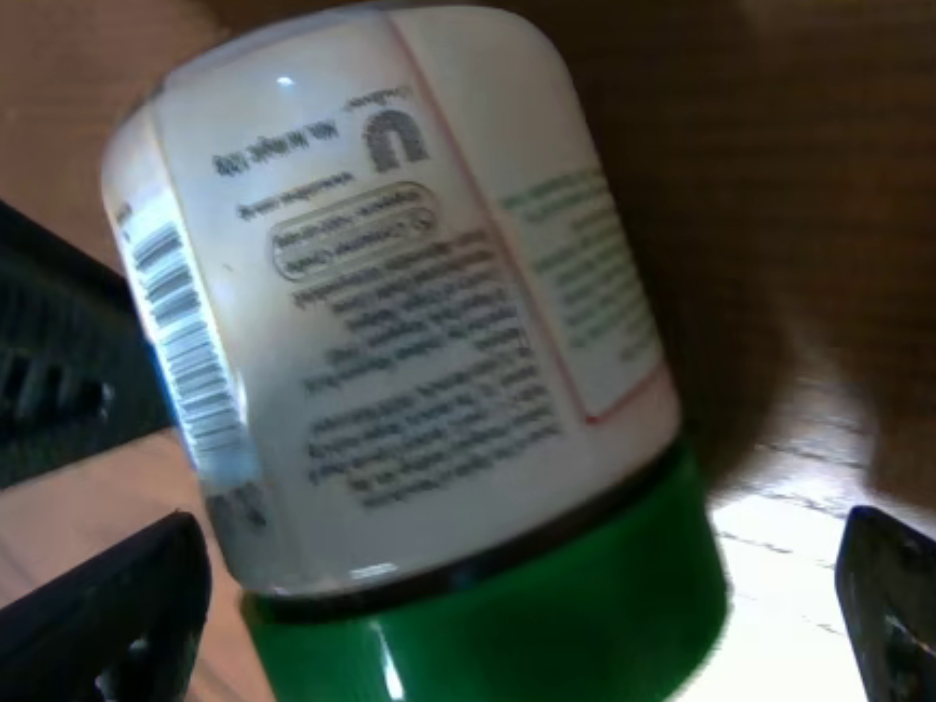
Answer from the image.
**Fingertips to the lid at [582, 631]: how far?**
approx. 22 mm

